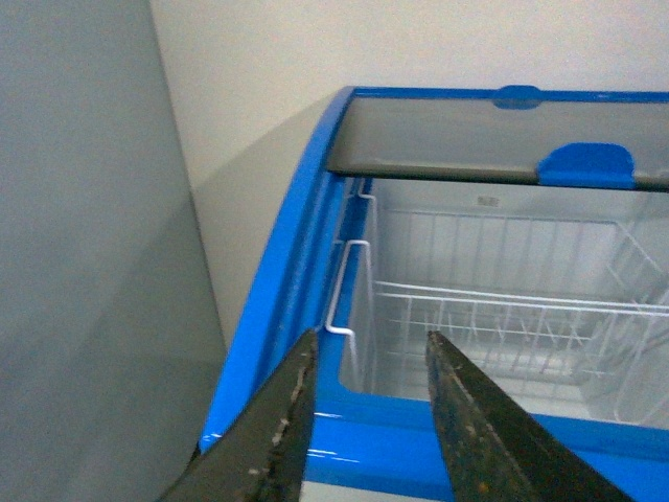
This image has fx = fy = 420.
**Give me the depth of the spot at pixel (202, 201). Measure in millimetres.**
836

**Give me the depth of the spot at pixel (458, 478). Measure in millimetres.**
80

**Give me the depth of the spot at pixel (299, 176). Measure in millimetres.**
396

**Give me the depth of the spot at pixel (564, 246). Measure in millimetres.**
707

